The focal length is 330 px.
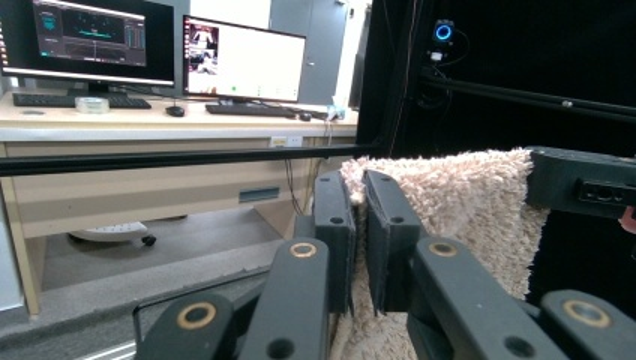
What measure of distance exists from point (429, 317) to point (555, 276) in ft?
4.106

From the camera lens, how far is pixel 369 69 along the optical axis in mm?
1297

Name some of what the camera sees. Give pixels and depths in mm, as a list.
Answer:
- wooden desk (113, 141): 1108 mm
- towel (458, 203): 122 mm

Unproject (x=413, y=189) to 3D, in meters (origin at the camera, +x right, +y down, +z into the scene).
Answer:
(0.032, 0.003, 0.107)

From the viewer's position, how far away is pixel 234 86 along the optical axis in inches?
64.03

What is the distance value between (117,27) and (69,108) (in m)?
0.410

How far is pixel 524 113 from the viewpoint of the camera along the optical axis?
111.8cm

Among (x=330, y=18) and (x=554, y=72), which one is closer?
(x=554, y=72)

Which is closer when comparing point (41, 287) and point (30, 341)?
point (30, 341)

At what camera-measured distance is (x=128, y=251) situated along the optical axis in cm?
159.5

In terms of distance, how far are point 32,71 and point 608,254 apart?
205.2 centimetres

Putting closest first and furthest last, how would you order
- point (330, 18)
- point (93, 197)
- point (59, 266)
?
point (93, 197) < point (59, 266) < point (330, 18)

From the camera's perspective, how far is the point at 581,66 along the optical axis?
3.194ft

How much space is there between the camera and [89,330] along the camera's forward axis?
1162mm

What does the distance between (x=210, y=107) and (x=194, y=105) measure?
0.091m

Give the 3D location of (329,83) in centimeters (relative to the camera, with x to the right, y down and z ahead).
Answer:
(15.1, -117.9, 398.3)

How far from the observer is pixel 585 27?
959mm

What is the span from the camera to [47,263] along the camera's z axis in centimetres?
144.5
